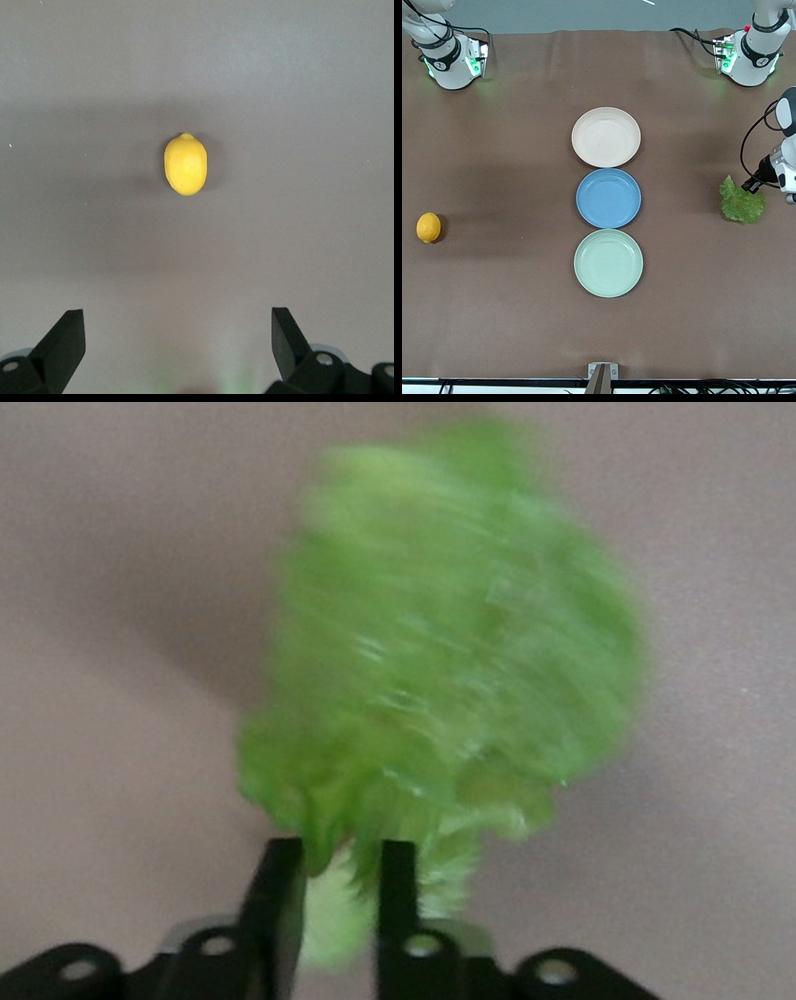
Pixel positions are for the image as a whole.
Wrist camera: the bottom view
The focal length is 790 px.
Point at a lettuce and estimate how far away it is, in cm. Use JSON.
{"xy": [443, 651], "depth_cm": 17.5}
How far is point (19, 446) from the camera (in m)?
0.195
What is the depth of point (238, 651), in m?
0.214
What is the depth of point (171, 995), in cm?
10.8
